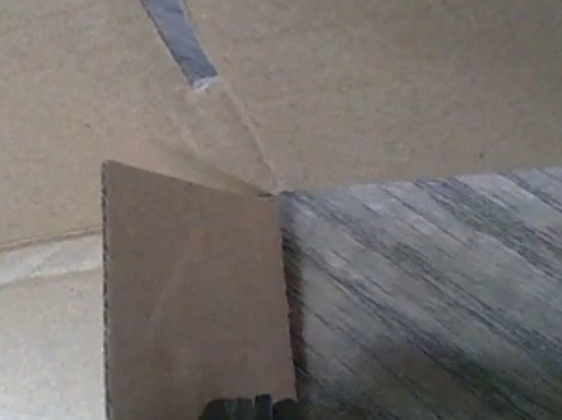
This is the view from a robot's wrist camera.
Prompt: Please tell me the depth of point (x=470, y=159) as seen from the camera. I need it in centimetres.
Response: 11.8 centimetres

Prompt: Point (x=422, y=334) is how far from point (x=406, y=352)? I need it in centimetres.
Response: 0.4 centimetres

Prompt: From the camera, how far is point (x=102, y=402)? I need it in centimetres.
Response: 12.7 centimetres

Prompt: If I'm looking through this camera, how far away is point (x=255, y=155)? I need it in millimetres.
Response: 116 millimetres

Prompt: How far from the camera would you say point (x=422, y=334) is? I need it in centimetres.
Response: 11.7 centimetres

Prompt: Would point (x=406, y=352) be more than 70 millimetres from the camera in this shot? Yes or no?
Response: yes

